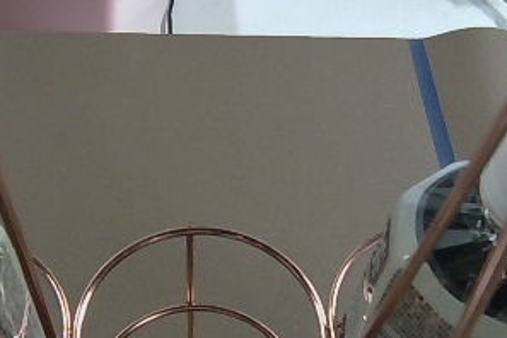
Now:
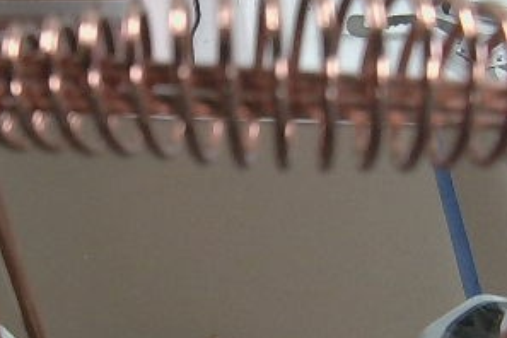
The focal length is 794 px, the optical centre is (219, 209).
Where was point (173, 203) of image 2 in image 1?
[152, 116]
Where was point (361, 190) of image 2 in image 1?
[340, 97]
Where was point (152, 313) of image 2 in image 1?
[132, 222]
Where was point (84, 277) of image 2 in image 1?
[62, 188]
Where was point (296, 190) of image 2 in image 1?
[277, 101]
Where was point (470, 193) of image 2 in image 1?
[454, 103]
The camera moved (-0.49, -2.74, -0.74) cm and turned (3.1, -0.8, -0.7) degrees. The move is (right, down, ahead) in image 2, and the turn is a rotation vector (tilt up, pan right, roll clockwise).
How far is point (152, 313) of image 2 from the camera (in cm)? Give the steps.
Same point in image 1: (132, 222)
Lens distortion: small
Without the rotation = (132, 222) rotated by (-3.1, 0.8, 0.7) degrees = (143, 264)
Parallax in y = 264 - 313 = -49 px
Pixels from centre = 264 - 209 = 55 px
Depth = (focal length · move down - pixels from centre · move ahead) / parallax = (794 · (-2.74) - 55 · (-0.74)) / (-49) = (-2175.56 - (-40.7)) / (-49) = -2134.86 / (-49) = 43.6 cm
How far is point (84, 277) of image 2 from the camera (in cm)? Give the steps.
Same point in image 1: (62, 188)
Lens distortion: small
Without the rotation = (62, 188) rotated by (-3.1, 0.8, 0.7) degrees = (74, 229)
Parallax in y = 229 - 277 = -48 px
Pixels from centre = 229 - 209 = 20 px
Depth = (focal length · move down - pixels from centre · move ahead) / parallax = (794 · (-2.74) - 20 · (-0.74)) / (-48) = (-2175.56 - (-14.8)) / (-48) = -2160.76 / (-48) = 45.0 cm
